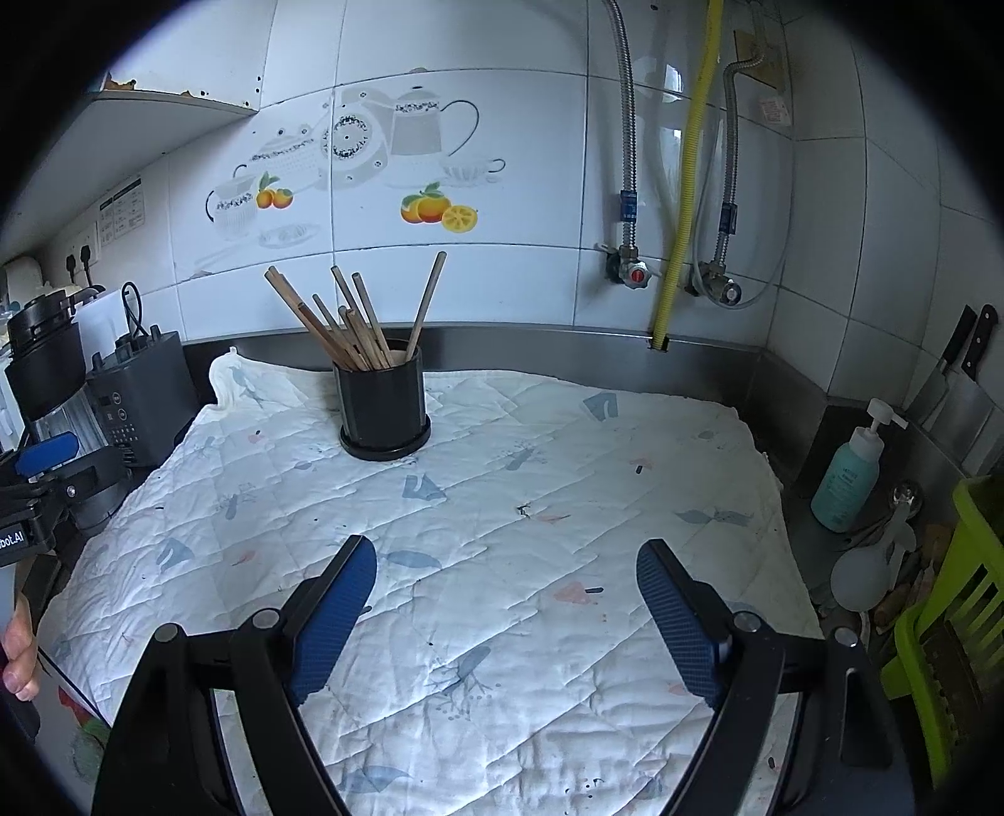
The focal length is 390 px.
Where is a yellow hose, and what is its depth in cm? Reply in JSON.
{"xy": [688, 185], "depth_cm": 35.9}
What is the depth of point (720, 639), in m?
0.061
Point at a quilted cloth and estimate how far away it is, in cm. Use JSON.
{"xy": [507, 673], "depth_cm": 22.4}
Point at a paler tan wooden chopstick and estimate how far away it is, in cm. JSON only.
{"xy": [420, 321], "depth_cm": 39.3}
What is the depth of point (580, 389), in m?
0.509
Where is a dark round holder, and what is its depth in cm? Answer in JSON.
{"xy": [384, 423], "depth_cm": 41.2}
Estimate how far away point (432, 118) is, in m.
0.360
